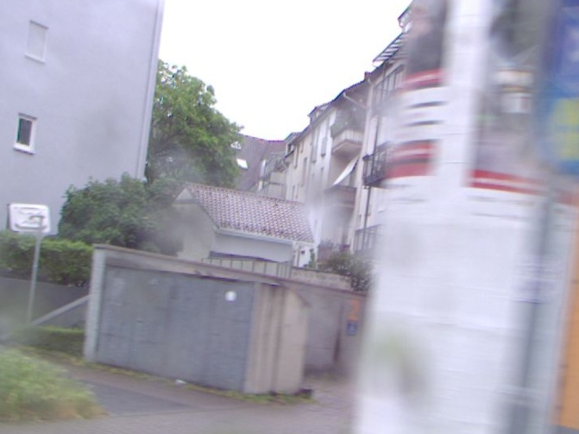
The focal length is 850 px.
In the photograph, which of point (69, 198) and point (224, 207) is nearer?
point (69, 198)

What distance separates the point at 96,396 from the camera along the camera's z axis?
9467 millimetres

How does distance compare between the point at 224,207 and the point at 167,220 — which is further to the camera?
the point at 224,207

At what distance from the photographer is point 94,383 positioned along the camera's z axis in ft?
37.4

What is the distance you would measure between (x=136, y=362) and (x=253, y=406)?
3084 millimetres

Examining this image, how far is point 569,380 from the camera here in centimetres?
933

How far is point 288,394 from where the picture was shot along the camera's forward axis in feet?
41.6

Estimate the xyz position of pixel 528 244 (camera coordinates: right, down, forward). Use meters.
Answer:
(1.52, 0.17, 5.38)

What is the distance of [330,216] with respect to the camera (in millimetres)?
52896

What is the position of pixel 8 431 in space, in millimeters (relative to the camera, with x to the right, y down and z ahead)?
(-2516, 1851, 7582)

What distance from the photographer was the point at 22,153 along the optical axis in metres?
27.2

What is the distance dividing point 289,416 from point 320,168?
45.3 meters

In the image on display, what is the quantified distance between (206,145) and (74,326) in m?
36.7

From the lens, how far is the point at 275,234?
129ft

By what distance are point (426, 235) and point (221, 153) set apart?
155 ft

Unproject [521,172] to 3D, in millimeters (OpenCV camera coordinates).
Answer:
(1465, -269, 5372)

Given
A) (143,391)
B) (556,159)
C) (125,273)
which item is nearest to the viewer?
(556,159)

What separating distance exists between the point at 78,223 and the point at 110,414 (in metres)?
17.4

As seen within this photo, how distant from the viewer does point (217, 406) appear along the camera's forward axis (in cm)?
1064

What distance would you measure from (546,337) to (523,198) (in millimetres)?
2276

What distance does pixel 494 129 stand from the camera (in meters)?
5.44

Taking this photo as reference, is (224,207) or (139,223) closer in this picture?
(139,223)

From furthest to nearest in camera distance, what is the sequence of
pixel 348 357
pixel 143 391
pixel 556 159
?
pixel 348 357
pixel 143 391
pixel 556 159
